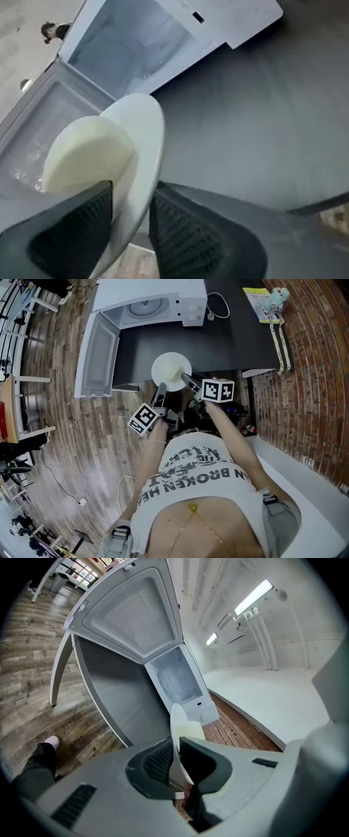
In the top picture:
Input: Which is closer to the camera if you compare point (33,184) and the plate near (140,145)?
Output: the plate near (140,145)
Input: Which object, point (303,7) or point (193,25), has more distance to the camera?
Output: point (193,25)
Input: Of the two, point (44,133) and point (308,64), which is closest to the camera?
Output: point (308,64)
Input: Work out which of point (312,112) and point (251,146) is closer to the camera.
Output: point (312,112)
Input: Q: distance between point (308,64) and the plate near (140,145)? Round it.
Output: roughly 21 centimetres
